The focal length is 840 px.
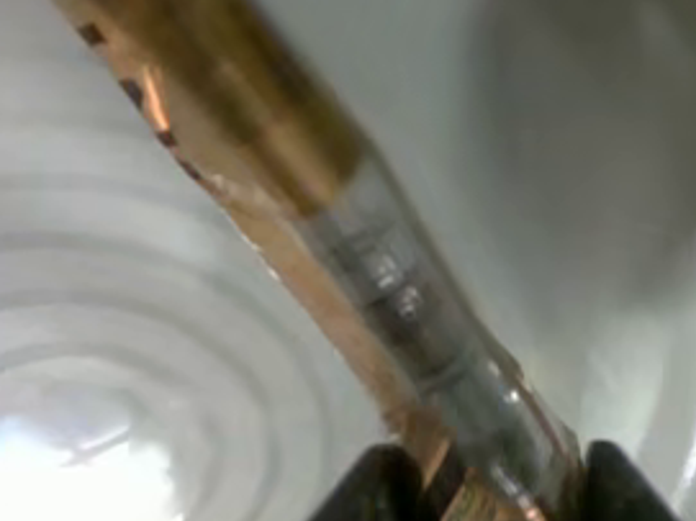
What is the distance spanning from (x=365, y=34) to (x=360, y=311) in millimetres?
29

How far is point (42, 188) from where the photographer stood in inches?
3.69

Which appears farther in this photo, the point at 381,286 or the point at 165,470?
the point at 165,470

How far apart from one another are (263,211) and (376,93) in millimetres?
17

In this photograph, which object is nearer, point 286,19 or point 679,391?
point 286,19

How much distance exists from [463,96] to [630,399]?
1.97 inches

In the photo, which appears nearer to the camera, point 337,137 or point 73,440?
point 337,137

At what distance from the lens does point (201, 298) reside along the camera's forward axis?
0.332 ft

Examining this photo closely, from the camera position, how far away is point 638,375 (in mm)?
109

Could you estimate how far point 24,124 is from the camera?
0.296ft

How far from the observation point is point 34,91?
0.291 feet

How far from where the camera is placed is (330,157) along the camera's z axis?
8.8 cm

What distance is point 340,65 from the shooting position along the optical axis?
0.289 ft

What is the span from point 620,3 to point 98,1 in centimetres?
5.2

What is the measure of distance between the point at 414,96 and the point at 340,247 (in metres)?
0.018

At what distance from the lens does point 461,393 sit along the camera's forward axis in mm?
84

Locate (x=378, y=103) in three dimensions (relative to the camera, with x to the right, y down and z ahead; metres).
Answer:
(0.003, -0.017, 0.090)

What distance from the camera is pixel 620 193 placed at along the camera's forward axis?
9.6 centimetres

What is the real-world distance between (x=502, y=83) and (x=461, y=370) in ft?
0.102

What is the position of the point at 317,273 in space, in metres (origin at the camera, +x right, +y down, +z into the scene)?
(-0.003, 0.001, 0.089)

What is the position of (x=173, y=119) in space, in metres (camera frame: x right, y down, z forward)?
(-0.017, -0.014, 0.086)
